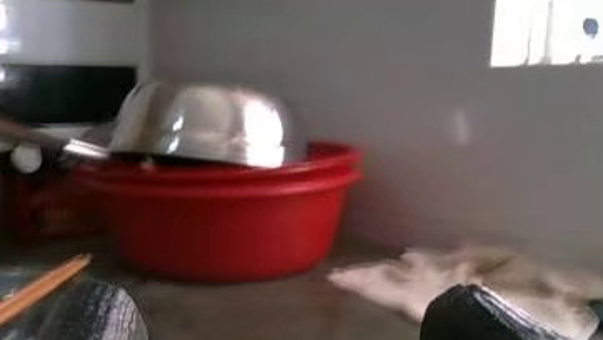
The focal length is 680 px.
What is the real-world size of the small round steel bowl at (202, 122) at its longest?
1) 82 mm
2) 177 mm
2)
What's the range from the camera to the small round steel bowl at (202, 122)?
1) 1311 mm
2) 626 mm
2)
